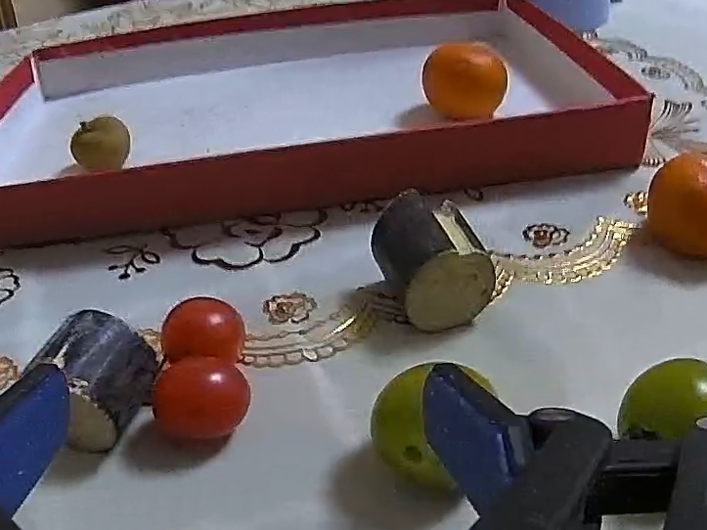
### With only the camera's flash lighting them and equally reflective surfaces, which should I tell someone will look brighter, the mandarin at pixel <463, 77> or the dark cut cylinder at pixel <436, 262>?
the dark cut cylinder

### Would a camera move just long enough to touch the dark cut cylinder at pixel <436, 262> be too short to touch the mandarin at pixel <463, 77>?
yes

